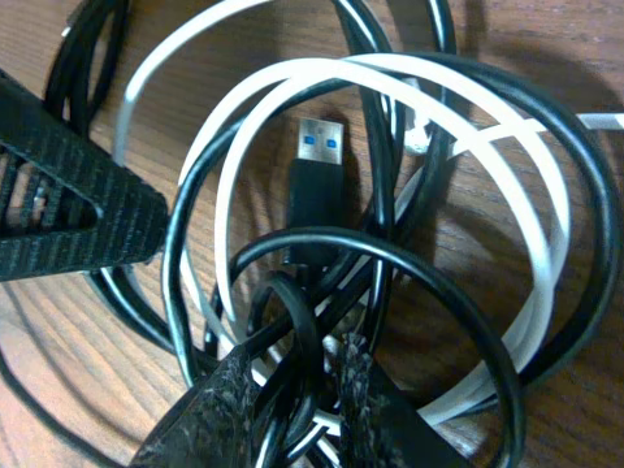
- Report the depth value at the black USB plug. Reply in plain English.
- In camera coordinates, the black USB plug has a depth of 4.1 in.
